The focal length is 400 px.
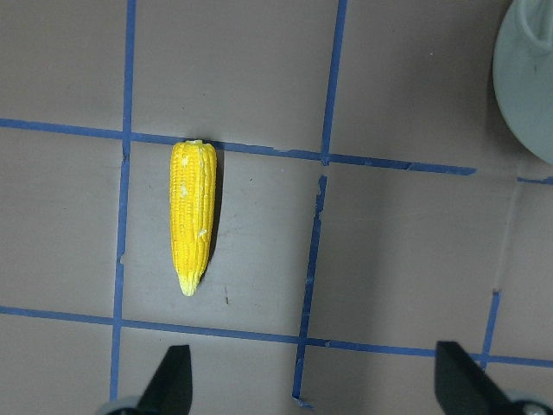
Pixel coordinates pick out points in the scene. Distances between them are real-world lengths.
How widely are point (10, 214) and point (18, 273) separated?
0.250 feet

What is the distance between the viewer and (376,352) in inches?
20.54

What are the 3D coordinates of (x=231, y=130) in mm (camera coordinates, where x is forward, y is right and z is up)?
(479, -59, 92)

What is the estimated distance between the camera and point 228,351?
52.3 centimetres

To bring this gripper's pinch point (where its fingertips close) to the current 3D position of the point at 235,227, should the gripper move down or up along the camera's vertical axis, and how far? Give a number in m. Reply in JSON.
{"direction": "up", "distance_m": 0.032}

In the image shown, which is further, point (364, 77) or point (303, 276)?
point (303, 276)

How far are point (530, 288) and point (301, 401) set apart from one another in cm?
33.1

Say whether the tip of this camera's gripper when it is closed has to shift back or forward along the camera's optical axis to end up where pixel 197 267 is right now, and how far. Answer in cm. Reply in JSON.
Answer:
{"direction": "forward", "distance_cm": 31.9}

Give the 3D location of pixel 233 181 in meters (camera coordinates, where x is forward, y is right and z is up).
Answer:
(0.490, -0.057, 0.030)

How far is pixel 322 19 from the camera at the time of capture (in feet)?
1.50

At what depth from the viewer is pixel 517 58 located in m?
0.41

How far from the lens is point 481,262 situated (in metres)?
0.50

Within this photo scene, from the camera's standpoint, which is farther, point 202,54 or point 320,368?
point 320,368

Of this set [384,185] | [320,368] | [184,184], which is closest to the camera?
[184,184]

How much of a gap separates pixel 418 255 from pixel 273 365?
236mm

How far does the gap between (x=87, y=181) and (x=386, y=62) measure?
1.263 ft

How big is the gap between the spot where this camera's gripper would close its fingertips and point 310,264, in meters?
0.34

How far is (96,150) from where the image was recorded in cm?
48.3

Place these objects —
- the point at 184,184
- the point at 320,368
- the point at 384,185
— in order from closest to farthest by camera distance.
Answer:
the point at 184,184 → the point at 384,185 → the point at 320,368

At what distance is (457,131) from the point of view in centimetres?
47.7

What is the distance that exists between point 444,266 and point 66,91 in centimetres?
50.6

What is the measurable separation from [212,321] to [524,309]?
402 mm

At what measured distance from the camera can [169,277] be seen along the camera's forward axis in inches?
20.06

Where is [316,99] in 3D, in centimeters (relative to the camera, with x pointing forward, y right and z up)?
(47.2, 4.3, 12.6)

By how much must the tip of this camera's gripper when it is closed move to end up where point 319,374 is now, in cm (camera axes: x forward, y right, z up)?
(36.7, 4.0, -16.3)

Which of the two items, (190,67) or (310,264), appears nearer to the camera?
(190,67)

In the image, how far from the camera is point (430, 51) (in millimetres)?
463
